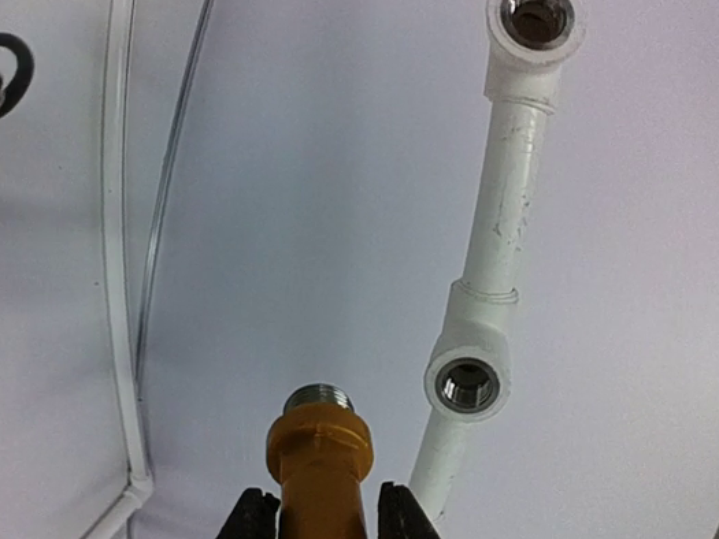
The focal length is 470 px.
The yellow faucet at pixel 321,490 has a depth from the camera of 90 mm.
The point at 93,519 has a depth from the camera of 509 mm.
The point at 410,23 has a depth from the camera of 582 mm.
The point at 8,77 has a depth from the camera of 296 mm.
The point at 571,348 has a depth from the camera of 559 mm.
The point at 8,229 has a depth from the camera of 336 mm.
